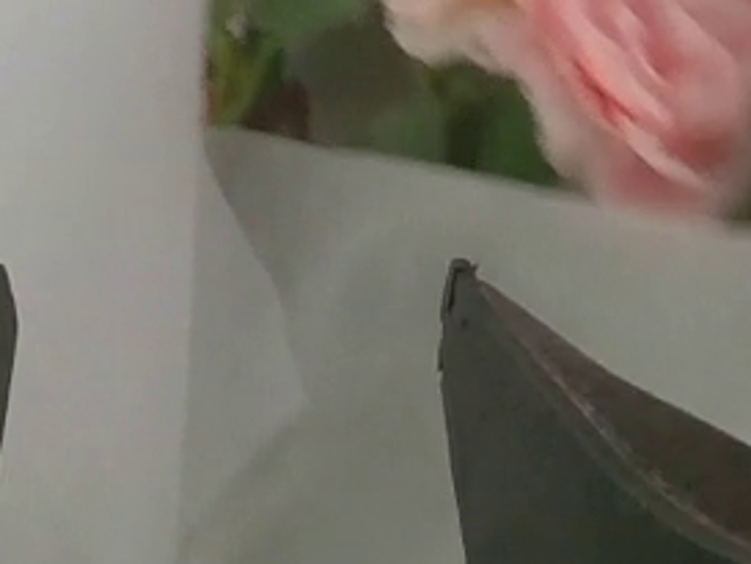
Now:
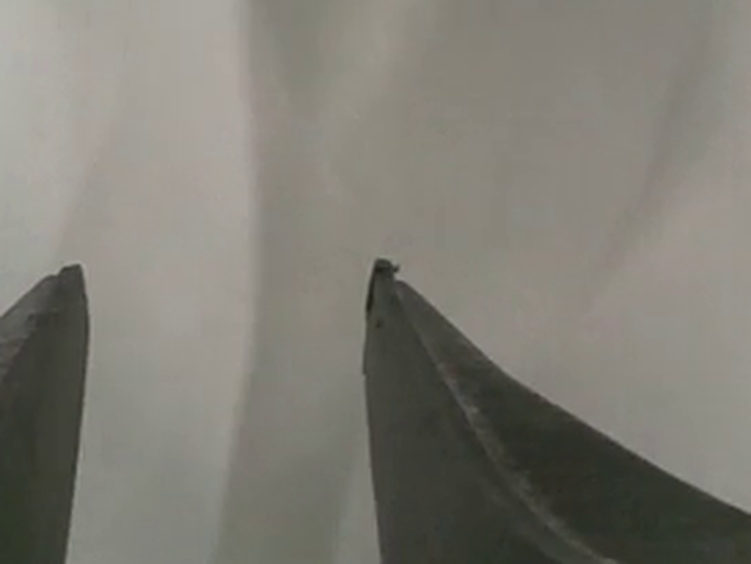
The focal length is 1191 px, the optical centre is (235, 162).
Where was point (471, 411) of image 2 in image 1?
on the gripper
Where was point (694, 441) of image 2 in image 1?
out of view
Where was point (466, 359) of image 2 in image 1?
on the gripper
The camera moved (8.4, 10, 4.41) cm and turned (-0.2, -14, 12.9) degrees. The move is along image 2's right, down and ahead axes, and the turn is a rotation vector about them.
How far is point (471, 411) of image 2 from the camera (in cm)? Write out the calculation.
Match in image 1: it moves with the camera, so can't triangulate
Depth ≈ 9.9 cm
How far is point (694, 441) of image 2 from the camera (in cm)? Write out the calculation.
Match in image 1: out of view, so can't triangulate
Depth ≈ 23.0 cm
